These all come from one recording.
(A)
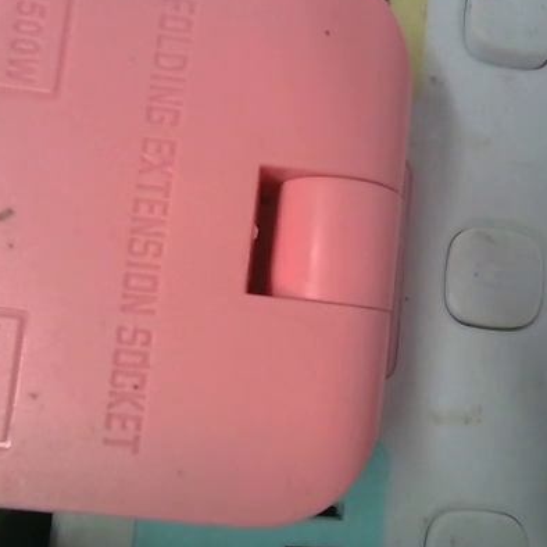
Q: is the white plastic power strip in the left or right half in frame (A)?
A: Right.
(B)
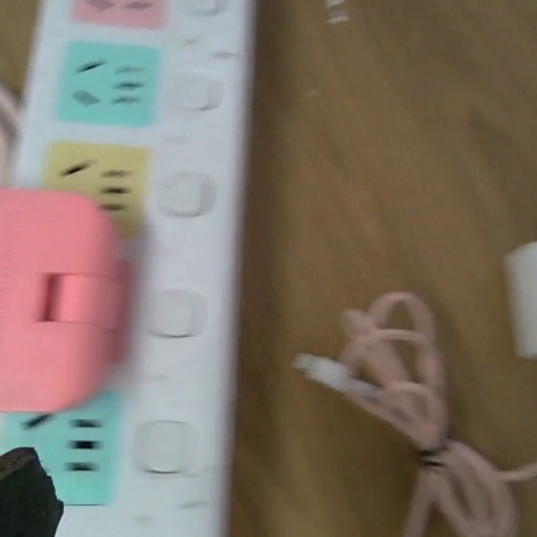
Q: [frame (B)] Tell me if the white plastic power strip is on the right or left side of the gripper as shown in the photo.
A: Left.
